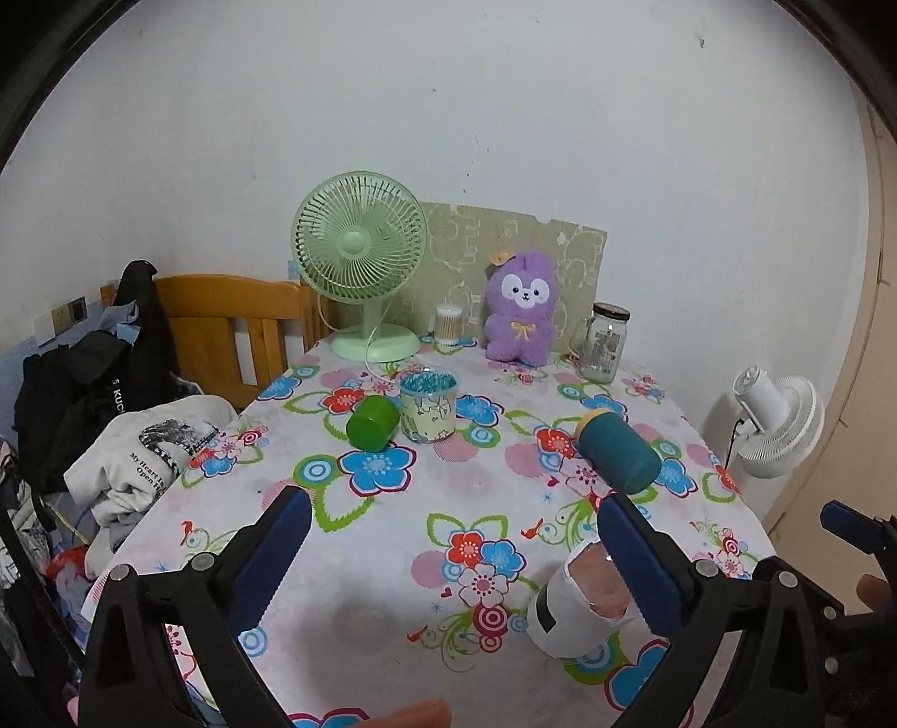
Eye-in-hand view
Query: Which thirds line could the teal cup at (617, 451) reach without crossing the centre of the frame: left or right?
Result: right
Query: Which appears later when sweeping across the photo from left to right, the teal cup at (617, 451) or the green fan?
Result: the teal cup
